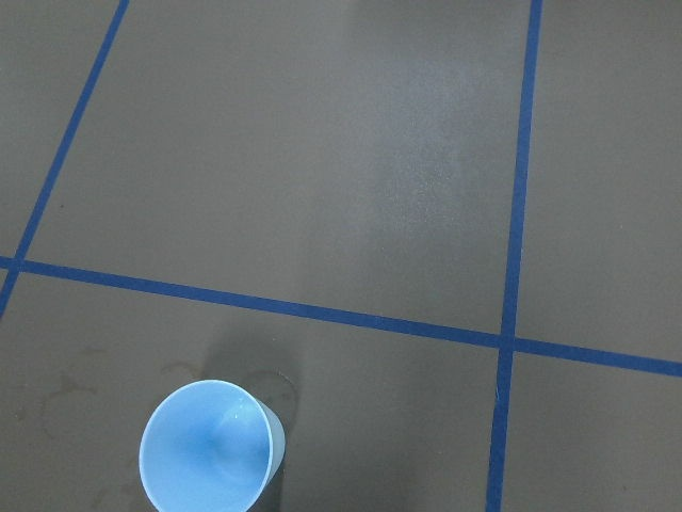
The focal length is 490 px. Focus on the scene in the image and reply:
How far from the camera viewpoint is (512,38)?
41.0 cm

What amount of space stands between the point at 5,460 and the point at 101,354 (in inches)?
3.85

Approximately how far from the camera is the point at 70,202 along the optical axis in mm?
403

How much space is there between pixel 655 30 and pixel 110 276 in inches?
19.02

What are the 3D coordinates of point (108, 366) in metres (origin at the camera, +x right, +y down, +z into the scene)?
(-0.173, 0.083, 0.365)

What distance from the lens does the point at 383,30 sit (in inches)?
16.64

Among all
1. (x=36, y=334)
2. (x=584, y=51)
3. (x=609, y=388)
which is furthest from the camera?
(x=584, y=51)

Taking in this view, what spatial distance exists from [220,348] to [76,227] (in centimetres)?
15.8

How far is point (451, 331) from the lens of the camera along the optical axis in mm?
352

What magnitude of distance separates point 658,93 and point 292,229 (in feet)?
1.012

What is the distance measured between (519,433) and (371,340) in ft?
0.384

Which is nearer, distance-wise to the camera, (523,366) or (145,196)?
(523,366)

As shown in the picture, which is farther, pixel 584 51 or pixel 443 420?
pixel 584 51

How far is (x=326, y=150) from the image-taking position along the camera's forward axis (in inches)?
15.63

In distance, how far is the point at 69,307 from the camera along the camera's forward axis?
0.379 m

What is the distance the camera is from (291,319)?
363mm

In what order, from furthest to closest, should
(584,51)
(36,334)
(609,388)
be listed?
(584,51), (36,334), (609,388)

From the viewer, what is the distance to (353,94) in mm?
409

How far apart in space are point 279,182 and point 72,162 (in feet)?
0.587

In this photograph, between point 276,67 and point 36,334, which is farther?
point 276,67

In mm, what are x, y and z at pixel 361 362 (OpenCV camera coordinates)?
(15, 77, 351)

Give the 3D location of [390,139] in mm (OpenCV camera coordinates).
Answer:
(40, -92, 395)

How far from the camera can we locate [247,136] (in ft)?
1.333
